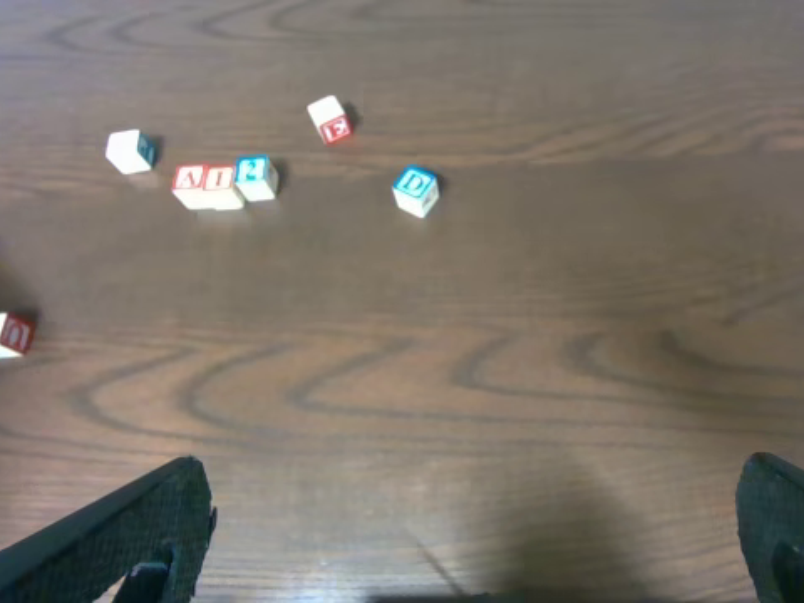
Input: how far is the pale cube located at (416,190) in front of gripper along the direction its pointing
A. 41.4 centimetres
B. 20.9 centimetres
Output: A
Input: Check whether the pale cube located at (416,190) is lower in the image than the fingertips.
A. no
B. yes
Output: A
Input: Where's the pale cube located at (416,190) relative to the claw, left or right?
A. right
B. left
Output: B
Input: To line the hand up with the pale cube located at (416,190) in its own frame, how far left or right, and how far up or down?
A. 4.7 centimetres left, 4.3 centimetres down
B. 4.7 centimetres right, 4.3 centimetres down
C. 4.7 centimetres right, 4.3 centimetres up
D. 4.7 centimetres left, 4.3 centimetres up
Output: A
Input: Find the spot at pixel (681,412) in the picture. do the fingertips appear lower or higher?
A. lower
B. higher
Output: A
